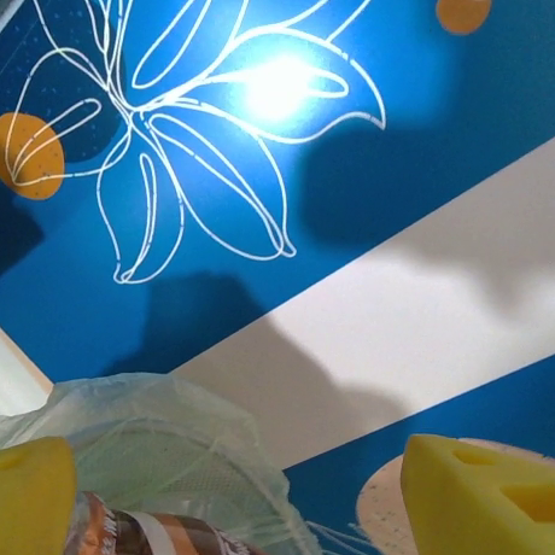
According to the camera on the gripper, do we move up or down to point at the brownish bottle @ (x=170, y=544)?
down

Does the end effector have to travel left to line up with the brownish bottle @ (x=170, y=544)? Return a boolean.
true

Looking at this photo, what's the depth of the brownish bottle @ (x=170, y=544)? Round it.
0.17 m

